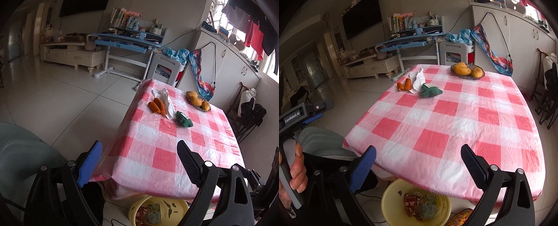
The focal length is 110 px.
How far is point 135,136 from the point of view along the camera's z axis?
24.9 cm

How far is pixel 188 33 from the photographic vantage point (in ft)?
3.259

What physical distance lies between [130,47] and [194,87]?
0.892m

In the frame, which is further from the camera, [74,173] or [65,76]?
[65,76]

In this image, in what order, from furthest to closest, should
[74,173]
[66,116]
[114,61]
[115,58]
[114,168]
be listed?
1. [114,61]
2. [115,58]
3. [66,116]
4. [114,168]
5. [74,173]

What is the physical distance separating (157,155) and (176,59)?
1.110m

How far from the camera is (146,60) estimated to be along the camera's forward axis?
1336 mm

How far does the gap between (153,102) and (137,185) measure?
25.2 cm

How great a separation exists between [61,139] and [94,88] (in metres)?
0.675

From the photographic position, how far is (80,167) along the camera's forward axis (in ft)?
0.215

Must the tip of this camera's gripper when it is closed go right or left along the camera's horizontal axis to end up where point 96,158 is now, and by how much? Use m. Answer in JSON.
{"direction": "left", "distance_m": 0.044}

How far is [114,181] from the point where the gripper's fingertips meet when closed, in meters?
0.106

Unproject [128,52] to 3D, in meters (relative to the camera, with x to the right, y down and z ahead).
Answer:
(-0.153, -0.866, 1.352)

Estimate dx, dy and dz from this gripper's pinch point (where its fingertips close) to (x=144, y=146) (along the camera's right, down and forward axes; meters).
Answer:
(0.014, 0.041, 0.106)

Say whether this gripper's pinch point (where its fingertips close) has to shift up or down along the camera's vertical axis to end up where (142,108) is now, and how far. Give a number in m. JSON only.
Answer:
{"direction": "up", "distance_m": 0.049}

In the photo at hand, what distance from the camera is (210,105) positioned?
1.684ft

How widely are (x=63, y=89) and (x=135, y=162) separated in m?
1.163

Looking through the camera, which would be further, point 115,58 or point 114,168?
point 115,58

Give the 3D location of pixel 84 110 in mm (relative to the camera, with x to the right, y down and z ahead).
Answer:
(-458, -15, 819)

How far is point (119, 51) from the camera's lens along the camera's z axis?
1.364m

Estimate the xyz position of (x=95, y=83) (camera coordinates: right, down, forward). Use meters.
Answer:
(-0.510, -0.350, 1.165)

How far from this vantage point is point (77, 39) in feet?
3.556

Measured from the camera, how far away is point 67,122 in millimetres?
687

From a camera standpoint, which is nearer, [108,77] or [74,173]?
[74,173]

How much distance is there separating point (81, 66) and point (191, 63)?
1593 millimetres

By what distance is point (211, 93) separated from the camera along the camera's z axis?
1.113 metres

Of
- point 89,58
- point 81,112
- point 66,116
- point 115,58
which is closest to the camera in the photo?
point 66,116
